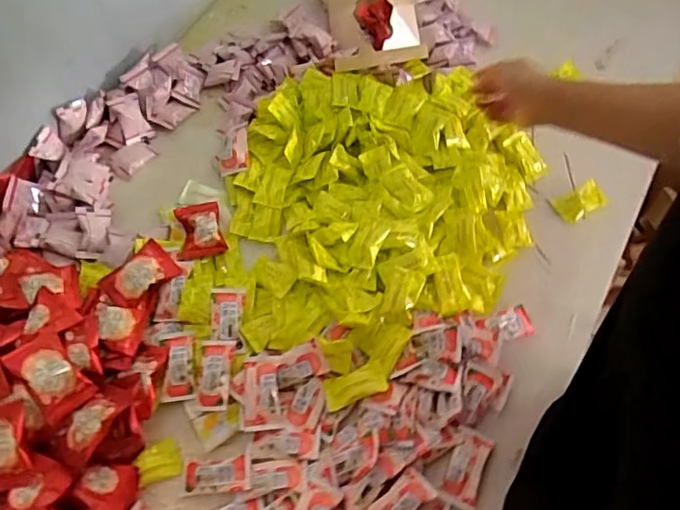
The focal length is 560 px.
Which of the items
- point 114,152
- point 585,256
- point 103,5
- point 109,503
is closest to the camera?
point 109,503

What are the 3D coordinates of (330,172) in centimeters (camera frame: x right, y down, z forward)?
(-1.2, -10.2, 69.3)

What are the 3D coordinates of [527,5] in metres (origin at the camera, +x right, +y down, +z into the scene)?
(0.286, -0.380, 0.852)

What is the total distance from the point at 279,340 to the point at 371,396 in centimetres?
11.9

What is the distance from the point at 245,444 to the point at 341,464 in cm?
10.9

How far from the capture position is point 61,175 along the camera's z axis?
691 millimetres

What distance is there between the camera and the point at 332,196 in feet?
2.263

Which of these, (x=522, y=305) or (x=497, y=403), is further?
(x=522, y=305)

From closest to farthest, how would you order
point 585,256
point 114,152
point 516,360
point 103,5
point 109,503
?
point 109,503
point 516,360
point 585,256
point 114,152
point 103,5

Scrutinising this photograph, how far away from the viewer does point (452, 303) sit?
0.628m

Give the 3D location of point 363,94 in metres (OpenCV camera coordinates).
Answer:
(0.030, -0.209, 0.730)

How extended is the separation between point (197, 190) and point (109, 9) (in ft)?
1.578

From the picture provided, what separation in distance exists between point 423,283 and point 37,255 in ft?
1.455

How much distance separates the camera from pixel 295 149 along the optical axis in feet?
2.347

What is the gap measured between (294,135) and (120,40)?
1.878 ft

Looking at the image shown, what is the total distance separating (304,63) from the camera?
78.4 cm

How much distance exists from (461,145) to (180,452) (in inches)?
19.30

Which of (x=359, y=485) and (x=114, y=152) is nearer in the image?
(x=359, y=485)

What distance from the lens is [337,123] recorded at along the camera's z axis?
2.366ft

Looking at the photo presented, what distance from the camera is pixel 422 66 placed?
0.786 m

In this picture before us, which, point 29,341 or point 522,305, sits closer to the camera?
point 29,341

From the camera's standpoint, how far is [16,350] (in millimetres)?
552

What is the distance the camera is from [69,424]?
0.557 metres
